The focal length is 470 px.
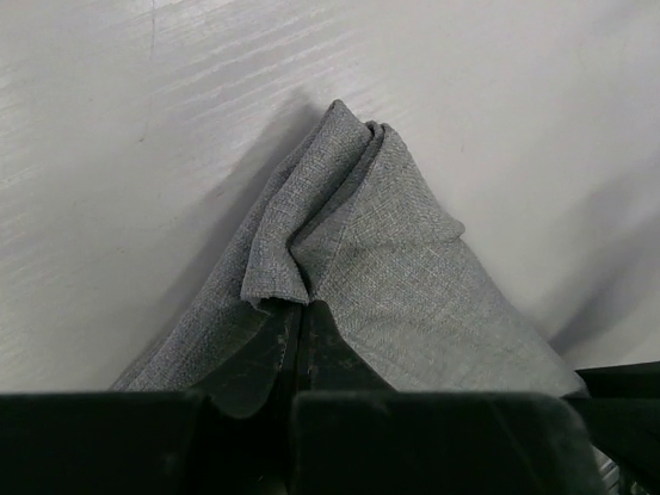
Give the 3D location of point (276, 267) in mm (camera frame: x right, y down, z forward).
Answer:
(-16, 6, 141)

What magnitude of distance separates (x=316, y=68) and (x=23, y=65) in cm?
7.8

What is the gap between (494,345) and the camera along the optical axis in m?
0.215

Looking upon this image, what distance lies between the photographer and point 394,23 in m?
0.150

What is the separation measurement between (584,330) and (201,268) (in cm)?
23.9

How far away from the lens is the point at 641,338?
0.323 metres

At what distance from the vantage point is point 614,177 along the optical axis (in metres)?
0.237

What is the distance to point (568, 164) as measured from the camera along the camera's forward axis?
8.52 inches

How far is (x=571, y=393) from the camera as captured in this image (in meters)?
0.248

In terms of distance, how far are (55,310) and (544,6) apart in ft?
0.652

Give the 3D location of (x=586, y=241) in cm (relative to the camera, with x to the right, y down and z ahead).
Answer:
(13.5, -0.3, 24.6)

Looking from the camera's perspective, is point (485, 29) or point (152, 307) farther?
point (485, 29)

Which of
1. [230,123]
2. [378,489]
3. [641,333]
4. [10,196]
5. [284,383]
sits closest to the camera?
[378,489]

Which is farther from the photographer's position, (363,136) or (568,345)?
(568,345)

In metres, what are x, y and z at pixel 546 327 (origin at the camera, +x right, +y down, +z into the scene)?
(0.120, 0.044, 0.259)

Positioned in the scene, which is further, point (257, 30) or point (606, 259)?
point (606, 259)

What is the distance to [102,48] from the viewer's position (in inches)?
4.53

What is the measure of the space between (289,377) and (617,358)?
1.034 feet

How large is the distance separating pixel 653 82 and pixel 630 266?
108mm

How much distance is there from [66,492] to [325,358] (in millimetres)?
65

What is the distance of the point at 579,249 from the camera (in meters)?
0.246

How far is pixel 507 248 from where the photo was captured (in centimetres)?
21.8

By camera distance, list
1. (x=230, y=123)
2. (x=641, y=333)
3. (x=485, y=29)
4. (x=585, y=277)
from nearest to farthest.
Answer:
(x=230, y=123)
(x=485, y=29)
(x=585, y=277)
(x=641, y=333)
